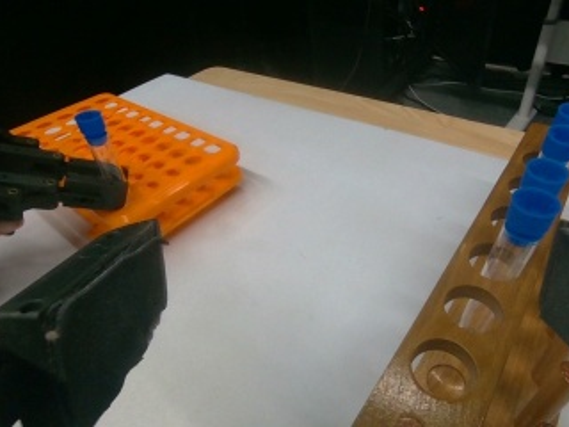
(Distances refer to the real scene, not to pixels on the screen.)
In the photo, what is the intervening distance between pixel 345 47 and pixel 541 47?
71.7 centimetres

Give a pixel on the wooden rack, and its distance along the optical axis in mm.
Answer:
(470, 354), 135 mm

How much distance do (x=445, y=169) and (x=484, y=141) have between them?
0.105 metres

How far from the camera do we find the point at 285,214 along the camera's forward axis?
33.9 centimetres

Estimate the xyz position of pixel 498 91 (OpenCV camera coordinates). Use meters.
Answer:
(1.023, -0.582, 1.763)

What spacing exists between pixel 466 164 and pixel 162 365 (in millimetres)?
308

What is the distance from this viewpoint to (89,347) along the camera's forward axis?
0.214ft

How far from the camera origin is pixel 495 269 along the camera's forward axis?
0.524ft

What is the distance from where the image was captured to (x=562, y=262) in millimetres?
76

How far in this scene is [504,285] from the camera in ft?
0.509

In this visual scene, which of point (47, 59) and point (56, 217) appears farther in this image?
point (47, 59)

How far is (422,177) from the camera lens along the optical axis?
1.158ft

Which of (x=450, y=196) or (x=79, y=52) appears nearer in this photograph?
(x=450, y=196)

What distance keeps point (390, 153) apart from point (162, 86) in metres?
0.384

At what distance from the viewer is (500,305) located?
0.486 feet

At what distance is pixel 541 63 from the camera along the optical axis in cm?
136.5

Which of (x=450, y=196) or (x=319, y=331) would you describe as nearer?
(x=319, y=331)

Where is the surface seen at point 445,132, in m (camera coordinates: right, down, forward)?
(0.191, -0.096, 0.443)
